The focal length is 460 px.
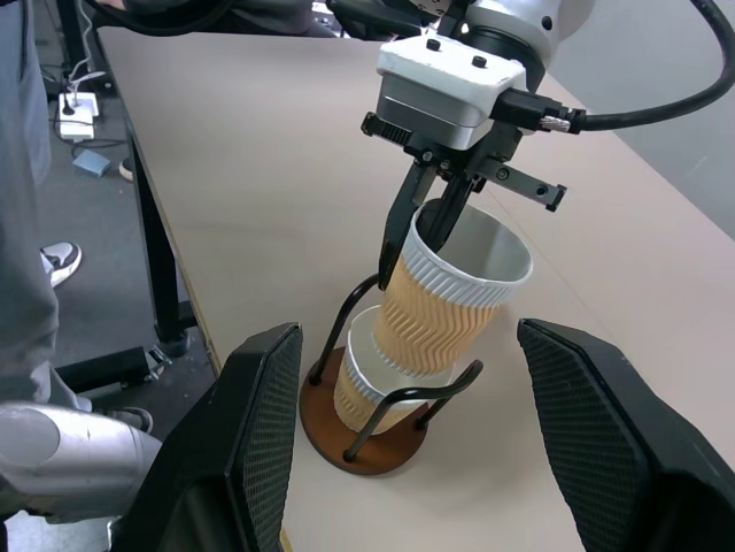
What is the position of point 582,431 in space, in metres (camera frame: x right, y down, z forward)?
(0.037, 0.026, 0.075)

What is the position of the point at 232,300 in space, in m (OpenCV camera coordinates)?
(-0.113, 0.020, 0.394)

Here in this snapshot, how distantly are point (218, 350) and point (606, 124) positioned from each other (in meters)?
0.305

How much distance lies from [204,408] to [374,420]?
0.219 metres

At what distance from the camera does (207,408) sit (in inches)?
2.72

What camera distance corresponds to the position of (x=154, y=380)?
42.46 inches

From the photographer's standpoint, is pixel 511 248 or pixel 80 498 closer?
pixel 511 248

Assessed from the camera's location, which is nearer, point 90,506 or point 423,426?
point 423,426

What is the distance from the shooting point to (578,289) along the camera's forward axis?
0.530m

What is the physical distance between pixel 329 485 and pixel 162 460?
0.954 ft

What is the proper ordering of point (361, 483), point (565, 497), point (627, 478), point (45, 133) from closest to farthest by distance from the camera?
point (627, 478)
point (565, 497)
point (361, 483)
point (45, 133)

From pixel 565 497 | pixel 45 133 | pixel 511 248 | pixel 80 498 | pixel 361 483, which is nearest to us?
pixel 565 497

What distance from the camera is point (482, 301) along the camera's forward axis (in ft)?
0.756

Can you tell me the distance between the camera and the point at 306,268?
1.437 ft

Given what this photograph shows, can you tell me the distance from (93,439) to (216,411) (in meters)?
0.469

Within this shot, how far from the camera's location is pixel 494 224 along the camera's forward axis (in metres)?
0.268

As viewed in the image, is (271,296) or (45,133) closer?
(271,296)

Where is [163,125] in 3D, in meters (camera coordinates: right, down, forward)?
(-0.222, -0.169, 0.502)

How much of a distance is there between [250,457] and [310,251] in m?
0.393

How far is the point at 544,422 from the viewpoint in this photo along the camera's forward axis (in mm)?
93

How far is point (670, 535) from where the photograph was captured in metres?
0.061

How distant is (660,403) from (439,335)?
0.181m

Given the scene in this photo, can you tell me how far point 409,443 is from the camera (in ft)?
1.157
